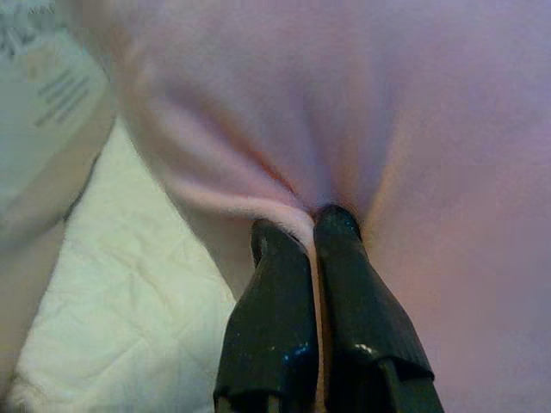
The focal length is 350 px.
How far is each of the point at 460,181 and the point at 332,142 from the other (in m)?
0.03

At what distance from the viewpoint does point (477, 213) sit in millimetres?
86

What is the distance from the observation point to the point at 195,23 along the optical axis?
8.7 cm

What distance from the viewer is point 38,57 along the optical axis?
2.261ft

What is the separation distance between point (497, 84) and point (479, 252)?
4.0 cm

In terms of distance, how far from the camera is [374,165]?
9.1 centimetres

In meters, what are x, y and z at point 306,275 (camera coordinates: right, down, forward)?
(0.006, 0.014, 0.071)

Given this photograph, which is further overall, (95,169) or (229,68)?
(95,169)

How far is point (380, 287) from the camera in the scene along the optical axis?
0.07 meters

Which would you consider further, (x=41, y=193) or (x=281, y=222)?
(x=41, y=193)

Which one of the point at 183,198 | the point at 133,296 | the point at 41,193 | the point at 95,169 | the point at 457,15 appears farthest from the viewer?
the point at 95,169

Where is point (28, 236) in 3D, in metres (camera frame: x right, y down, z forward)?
(-0.319, 0.035, 0.446)

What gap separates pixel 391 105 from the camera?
8.6 cm

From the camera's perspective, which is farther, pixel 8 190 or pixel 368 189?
pixel 8 190

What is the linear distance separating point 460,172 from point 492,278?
0.089 feet

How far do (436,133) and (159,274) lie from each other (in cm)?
41.5

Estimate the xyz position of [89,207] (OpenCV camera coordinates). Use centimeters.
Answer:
(-32.1, -0.1, 59.3)

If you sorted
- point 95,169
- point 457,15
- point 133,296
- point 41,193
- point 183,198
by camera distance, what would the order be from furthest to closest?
point 95,169 > point 41,193 > point 133,296 > point 183,198 > point 457,15

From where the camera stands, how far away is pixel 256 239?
9.1 centimetres

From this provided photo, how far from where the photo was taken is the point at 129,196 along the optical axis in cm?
61.6

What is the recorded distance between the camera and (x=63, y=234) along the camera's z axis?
1.698 ft

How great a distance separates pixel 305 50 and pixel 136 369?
360mm
